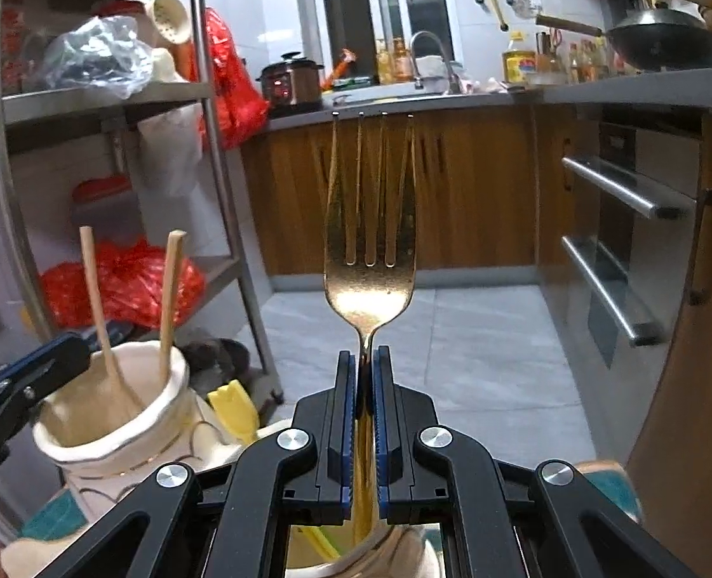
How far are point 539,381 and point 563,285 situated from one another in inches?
12.03

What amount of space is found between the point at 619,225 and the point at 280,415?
973mm

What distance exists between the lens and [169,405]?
13.1 centimetres

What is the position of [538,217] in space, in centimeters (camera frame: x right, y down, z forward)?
(71.0, -27.4, 139.1)

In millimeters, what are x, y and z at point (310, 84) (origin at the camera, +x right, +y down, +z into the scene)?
(-202, -891, 1535)

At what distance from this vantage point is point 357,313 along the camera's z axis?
0.138 m

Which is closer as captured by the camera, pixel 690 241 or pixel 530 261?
pixel 690 241

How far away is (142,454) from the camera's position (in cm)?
12.0

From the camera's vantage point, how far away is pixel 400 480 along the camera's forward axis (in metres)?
0.074

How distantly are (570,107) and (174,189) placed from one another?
1.125 m

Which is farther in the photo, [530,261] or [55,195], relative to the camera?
[530,261]

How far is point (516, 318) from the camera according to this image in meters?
1.333

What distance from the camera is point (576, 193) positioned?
2.893 ft

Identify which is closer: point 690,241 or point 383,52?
point 690,241

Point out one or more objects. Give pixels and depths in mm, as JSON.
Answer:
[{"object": "gold fork", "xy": [369, 242], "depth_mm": 141}]

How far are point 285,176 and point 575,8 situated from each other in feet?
5.003

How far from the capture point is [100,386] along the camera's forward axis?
161 mm

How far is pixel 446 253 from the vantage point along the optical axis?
155.7cm
